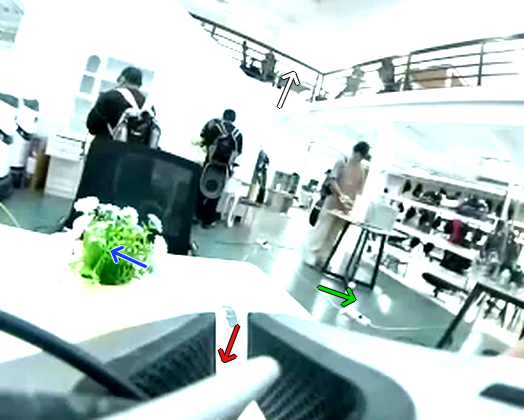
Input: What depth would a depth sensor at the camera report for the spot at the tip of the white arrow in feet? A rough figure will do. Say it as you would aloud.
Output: Twenty feet.
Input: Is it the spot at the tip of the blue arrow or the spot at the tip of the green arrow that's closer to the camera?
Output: The spot at the tip of the blue arrow.
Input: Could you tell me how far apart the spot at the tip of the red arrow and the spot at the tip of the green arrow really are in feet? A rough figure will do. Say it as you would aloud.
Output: Nine feet.
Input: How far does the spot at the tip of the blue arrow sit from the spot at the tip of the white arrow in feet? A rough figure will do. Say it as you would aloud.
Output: Twenty-two feet.
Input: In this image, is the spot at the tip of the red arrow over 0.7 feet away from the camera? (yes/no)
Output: Yes.
